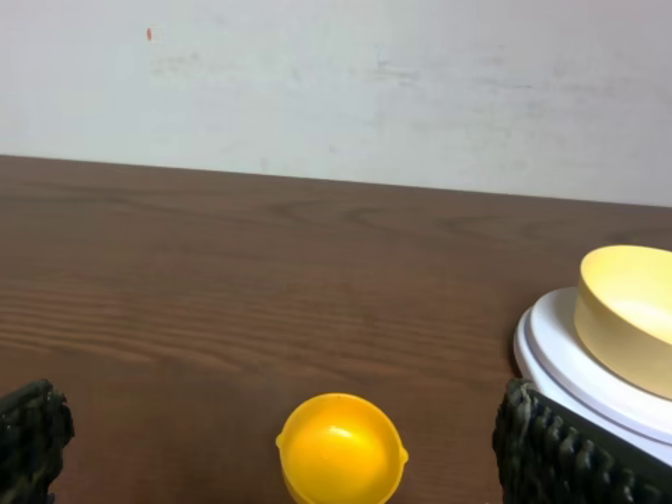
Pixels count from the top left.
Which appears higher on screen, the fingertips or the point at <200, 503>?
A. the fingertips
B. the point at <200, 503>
A.
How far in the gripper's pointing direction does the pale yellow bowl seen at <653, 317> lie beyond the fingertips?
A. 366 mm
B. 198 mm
B.
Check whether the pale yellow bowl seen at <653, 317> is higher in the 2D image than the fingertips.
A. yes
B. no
A.
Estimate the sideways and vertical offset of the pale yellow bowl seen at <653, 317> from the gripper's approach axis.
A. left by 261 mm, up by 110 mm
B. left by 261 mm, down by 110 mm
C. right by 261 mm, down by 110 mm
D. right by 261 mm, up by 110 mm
C.
